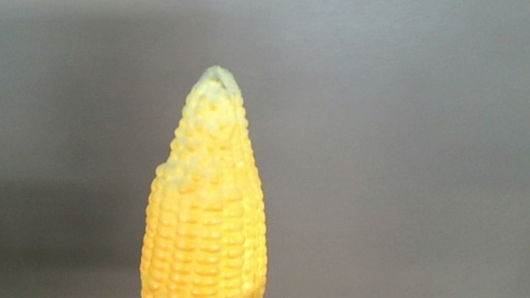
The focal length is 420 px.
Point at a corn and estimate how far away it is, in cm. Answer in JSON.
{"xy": [204, 241], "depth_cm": 13.0}
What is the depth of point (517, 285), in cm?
42.2
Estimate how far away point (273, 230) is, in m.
0.395
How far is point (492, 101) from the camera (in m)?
0.349
